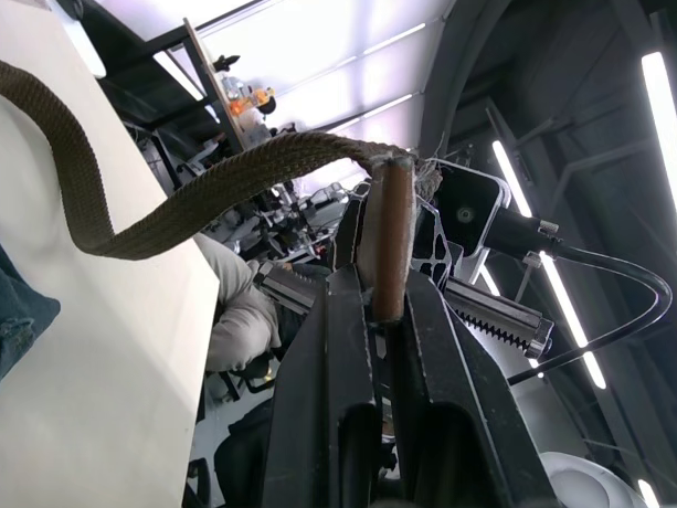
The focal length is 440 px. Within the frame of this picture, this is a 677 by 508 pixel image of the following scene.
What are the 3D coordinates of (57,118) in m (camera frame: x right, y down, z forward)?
(-0.191, -0.092, 0.295)

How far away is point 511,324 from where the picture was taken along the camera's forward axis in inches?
7.99

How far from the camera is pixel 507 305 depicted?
20.8 cm

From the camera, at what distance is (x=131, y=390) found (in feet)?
1.027

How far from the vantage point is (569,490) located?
270 mm

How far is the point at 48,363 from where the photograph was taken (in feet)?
0.804

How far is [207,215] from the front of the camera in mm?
181

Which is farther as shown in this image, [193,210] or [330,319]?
[193,210]

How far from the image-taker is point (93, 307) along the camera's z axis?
1.022 feet

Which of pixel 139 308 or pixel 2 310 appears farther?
pixel 139 308

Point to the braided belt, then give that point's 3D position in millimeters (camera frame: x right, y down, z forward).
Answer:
(194, 202), at (-58, -21, 176)

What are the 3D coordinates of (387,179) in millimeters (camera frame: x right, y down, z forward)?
(8, -12, 73)

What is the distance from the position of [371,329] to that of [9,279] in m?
0.232

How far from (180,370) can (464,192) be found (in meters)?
0.312

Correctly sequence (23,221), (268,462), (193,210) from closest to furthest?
(268,462) < (193,210) < (23,221)

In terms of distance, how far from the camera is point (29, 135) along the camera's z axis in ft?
1.062

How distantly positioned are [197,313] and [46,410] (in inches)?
10.51

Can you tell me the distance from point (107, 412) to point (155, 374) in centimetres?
7.7
